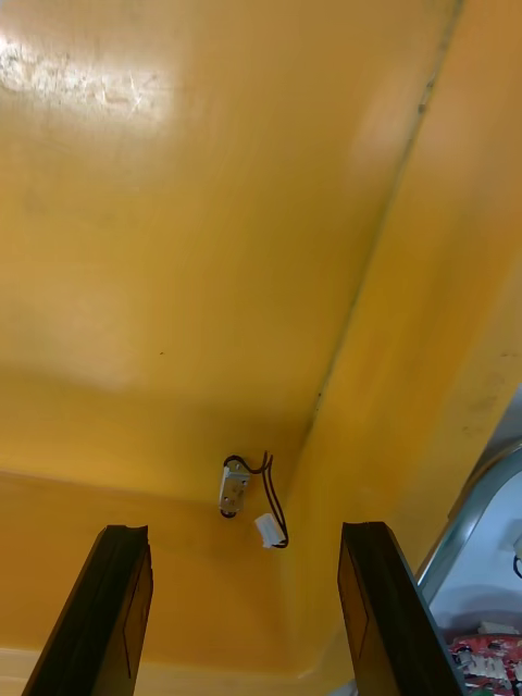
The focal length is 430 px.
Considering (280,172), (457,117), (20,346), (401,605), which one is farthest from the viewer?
(20,346)

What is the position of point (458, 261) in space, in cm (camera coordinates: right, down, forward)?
(5.0, -1.8, 10.3)

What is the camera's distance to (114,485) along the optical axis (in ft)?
0.618

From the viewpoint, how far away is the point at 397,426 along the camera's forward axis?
11.7 cm

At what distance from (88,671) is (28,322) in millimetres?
122

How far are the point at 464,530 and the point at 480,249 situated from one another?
128mm

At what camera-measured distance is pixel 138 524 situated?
17.9 centimetres

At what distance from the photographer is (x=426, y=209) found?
0.402 feet

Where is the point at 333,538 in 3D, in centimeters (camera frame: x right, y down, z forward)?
(2.8, 6.7, 14.2)

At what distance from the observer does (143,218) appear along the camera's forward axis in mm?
143

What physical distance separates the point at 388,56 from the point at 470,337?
0.090 meters

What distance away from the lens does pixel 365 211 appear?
0.474ft

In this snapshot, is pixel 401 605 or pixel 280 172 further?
pixel 280 172

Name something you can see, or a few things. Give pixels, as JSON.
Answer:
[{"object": "short black cable", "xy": [272, 492]}]

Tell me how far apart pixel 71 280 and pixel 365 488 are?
12.0 centimetres

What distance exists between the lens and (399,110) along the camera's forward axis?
0.132 m

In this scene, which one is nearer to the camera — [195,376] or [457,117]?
[457,117]

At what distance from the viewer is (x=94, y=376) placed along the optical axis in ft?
0.546
